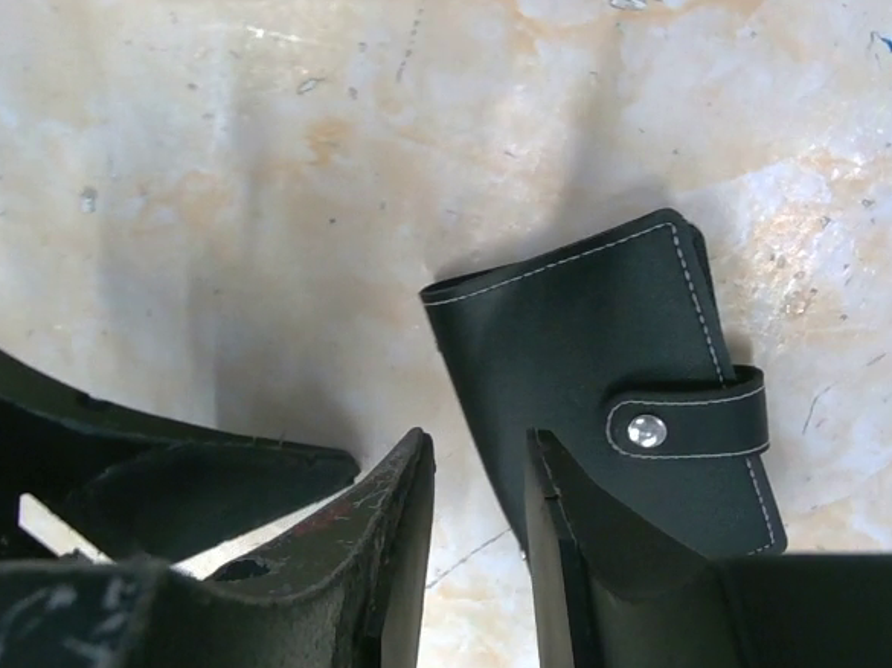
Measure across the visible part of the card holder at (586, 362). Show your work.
True span ≈ 8.2 cm
Edge pixels: (481, 458), (756, 369)
Span in the image = √((756 - 481)² + (458 - 369)²) = 289 px
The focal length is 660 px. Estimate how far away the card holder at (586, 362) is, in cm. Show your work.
Distance from the camera = focal length · true span / span in the image = 660 · 8.2 / 289 = 18.7 cm
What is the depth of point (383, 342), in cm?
20.4
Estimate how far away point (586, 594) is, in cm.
6.5
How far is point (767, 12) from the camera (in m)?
0.149
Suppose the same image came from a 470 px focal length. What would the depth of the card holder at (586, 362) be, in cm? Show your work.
Distance from the camera = focal length · true span / span in the image = 470 · 8.2 / 289 = 13.3 cm
